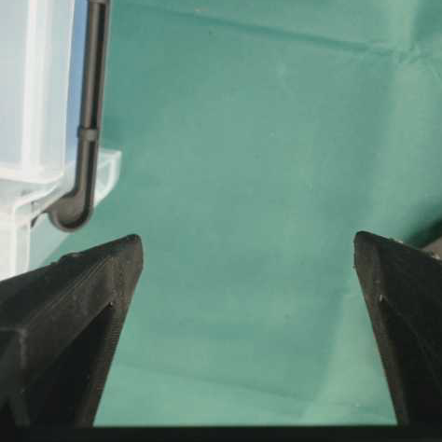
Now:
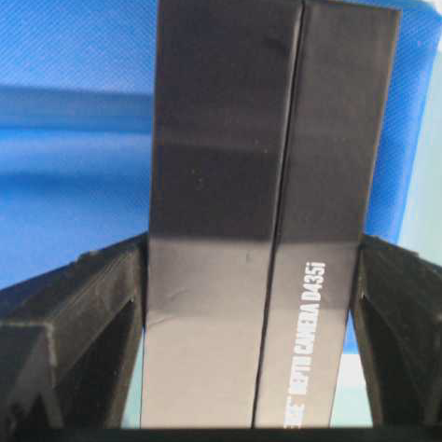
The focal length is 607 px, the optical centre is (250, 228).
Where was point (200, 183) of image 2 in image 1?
out of view
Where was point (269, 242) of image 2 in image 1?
out of view
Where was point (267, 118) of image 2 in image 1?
out of view
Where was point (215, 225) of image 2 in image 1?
out of view
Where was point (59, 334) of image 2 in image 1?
on the gripper
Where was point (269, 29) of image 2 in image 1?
out of view
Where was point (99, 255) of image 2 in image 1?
on the gripper
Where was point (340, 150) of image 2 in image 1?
out of view
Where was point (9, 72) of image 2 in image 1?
out of view
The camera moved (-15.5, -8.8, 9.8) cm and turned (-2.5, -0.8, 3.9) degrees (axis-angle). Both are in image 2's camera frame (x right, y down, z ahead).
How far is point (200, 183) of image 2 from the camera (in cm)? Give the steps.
In image 1: out of view, so can't triangulate
Depth by eye: about 13.6 cm
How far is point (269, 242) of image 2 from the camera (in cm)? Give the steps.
In image 1: out of view, so can't triangulate
Depth by eye: about 14.2 cm
